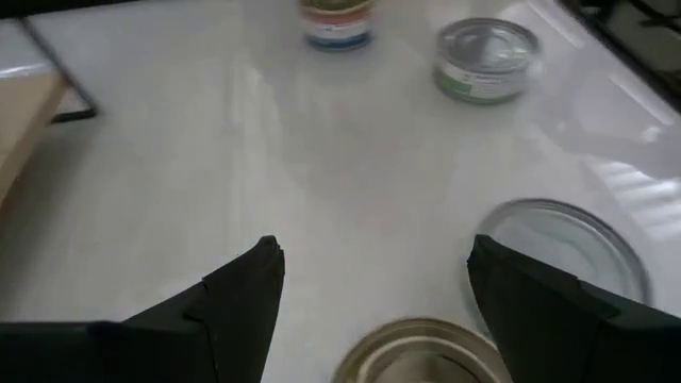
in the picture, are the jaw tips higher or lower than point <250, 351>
higher

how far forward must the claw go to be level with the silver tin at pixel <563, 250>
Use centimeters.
about 6.6 centimeters

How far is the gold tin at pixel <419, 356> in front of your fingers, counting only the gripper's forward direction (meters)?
about 0.020 meters

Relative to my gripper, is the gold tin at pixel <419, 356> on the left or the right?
right

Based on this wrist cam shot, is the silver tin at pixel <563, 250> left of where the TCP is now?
no

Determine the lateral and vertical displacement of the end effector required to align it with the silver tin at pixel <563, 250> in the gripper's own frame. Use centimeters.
10.7 centimeters to the right / 3.5 centimeters down

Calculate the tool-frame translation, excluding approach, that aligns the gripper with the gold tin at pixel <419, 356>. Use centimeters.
2.3 centimeters to the right / 6.2 centimeters down

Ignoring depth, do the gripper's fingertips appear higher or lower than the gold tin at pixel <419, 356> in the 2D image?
higher

